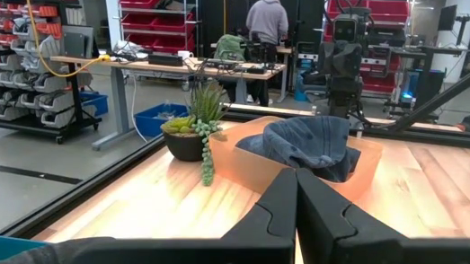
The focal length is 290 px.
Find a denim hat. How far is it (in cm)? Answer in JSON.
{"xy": [307, 144], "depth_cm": 47.3}
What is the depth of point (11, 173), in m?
2.167
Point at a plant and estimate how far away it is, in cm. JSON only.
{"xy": [198, 127], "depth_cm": 51.8}
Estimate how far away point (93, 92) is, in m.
3.229
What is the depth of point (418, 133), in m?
0.732
